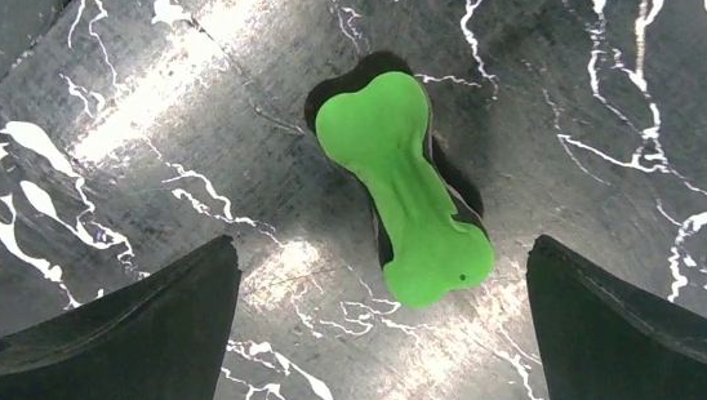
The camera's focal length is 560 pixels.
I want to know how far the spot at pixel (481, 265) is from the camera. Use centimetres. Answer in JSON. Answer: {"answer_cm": 17.8}
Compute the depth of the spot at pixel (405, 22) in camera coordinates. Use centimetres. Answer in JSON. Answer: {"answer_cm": 18.0}
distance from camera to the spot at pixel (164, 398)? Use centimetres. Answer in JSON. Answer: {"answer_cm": 10.3}
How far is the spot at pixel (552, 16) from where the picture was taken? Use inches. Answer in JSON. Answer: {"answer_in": 7.0}
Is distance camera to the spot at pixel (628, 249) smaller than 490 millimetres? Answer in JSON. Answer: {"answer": true}
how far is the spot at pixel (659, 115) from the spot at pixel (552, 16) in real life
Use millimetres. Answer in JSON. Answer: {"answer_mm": 52}
